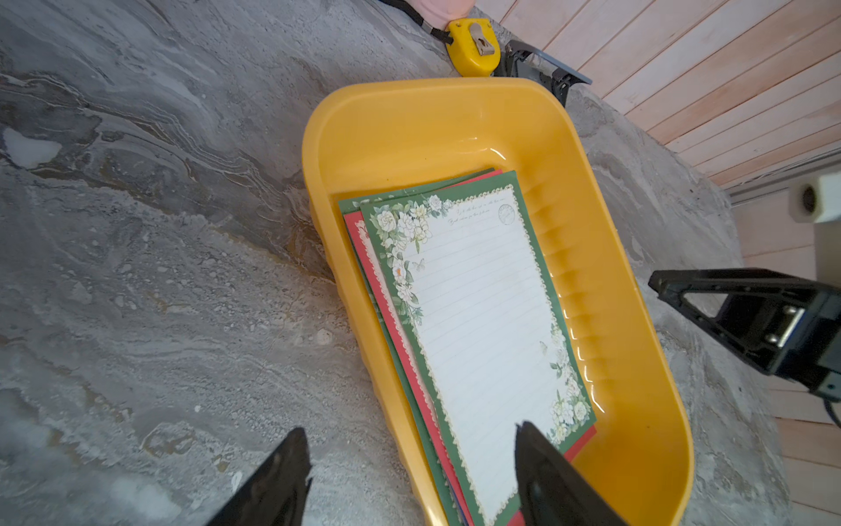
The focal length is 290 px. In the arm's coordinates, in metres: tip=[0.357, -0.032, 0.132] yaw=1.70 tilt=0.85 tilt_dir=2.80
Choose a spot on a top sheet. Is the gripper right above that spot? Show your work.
Top sheet: pixel (482, 318)
Where the gripper would land: (334, 396)
Offset right in the picture ≈ 0.109 m
Offset up in the picture ≈ 0.049 m
Picture right, in the arm's axes = (cos(yaw), sin(yaw)) = (cos(1.70), sin(1.70)) = (-0.129, 0.992)
Picture up, in the arm's axes = (-sin(yaw), cos(yaw)) = (-0.992, -0.129)
Move = offset right × picture right + offset up × picture up = 0.109 × (-0.129, 0.992) + 0.049 × (-0.992, -0.129) = (-0.063, 0.102) m
Target = tip + move = (0.357, -0.032) + (-0.063, 0.102) = (0.294, 0.070) m
Distance to move = √((-0.063)² + 0.102²) = 0.120 m
Lined up (within 0.02 m)? 0.120 ≥ 0.02, so no
